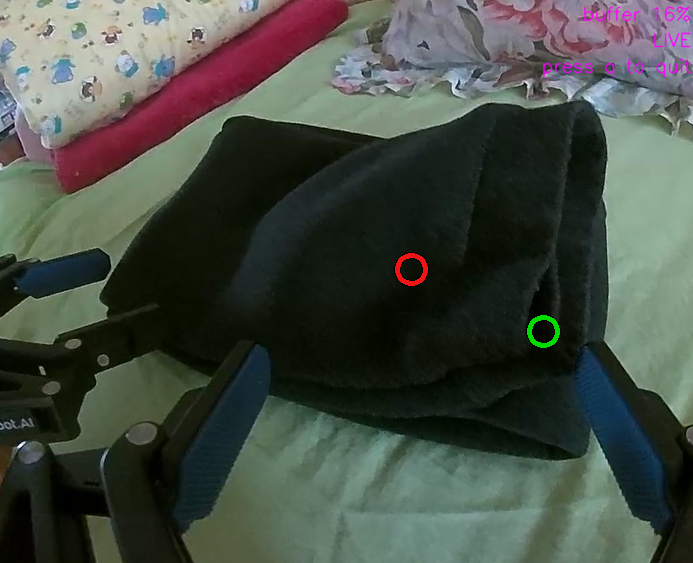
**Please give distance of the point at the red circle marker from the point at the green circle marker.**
About 5.0 centimeters apart.

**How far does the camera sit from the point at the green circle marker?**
About 12.2 centimeters from the camera.

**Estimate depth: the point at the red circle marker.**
Somewhere near 15.1 centimeters.

